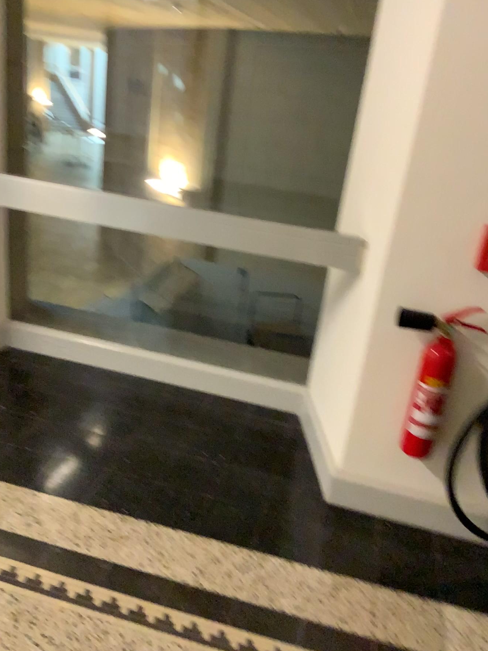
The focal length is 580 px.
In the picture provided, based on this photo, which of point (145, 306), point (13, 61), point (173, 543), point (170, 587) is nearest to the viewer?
point (170, 587)

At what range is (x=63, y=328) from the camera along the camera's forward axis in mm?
3004

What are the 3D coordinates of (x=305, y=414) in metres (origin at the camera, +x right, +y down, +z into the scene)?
(0.27, 0.39, 2.58)

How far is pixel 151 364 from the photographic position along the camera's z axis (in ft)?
9.38

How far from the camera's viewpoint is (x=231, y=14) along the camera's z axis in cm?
228

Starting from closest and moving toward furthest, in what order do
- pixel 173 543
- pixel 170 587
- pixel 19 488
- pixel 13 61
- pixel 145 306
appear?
1. pixel 170 587
2. pixel 173 543
3. pixel 19 488
4. pixel 13 61
5. pixel 145 306

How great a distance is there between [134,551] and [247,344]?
136 cm

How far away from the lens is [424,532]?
2091 mm

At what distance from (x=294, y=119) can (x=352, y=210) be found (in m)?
0.53

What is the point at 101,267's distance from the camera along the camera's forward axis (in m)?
2.79

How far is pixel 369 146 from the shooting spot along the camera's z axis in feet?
6.70

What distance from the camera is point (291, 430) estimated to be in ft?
8.57

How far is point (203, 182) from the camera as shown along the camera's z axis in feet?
8.30

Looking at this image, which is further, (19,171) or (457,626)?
(19,171)

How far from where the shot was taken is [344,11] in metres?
2.15

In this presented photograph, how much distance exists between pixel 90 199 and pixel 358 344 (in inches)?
44.7

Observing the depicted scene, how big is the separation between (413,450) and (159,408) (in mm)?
1161

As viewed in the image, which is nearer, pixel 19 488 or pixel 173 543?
pixel 173 543

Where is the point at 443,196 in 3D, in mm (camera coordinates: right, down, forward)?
(606, -392, 1773)

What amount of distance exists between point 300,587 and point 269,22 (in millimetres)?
2025

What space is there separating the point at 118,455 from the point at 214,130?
1.39 meters

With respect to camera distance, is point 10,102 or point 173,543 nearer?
point 173,543

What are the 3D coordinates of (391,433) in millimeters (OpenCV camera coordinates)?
(524, 384, 2098)
